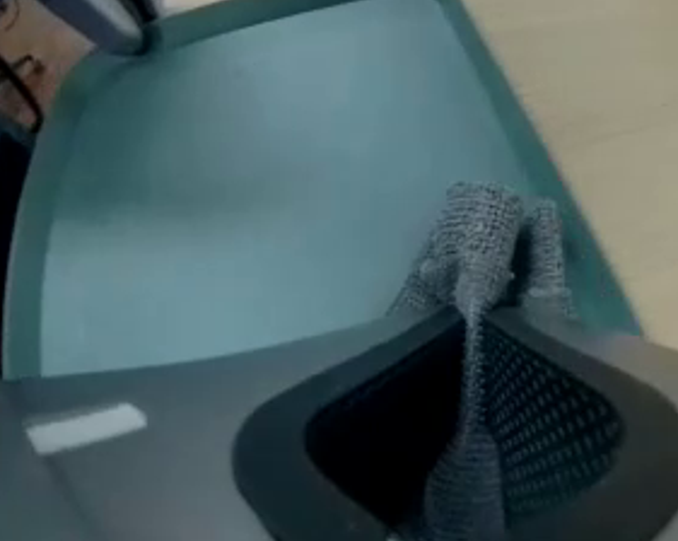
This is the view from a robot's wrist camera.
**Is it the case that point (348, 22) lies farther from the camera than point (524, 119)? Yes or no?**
yes

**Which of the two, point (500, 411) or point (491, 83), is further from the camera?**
Point (491, 83) is the farther one.

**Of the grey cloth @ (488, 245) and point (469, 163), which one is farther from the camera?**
point (469, 163)

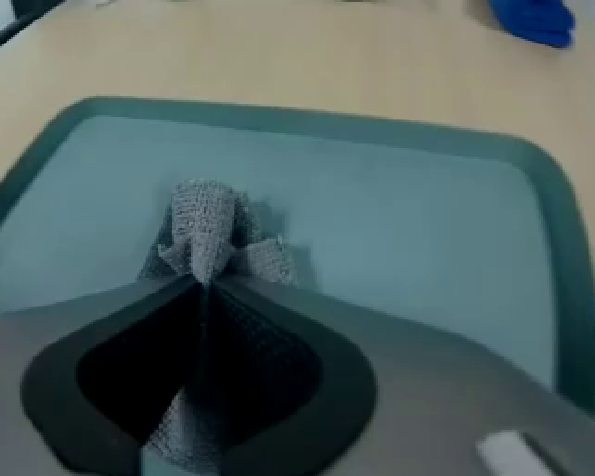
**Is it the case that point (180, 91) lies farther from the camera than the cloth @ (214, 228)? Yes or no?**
yes

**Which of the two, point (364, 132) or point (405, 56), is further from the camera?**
Point (405, 56) is the farther one.

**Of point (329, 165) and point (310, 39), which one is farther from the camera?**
point (310, 39)

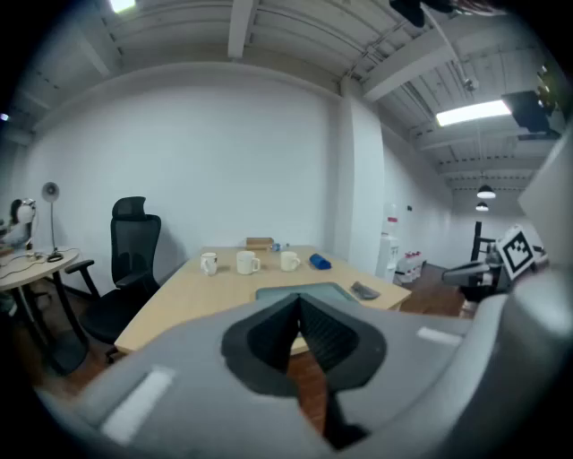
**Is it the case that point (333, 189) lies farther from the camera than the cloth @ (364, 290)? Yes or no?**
yes

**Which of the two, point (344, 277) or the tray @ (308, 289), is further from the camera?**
Point (344, 277) is the farther one.

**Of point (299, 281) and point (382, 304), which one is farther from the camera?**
point (299, 281)

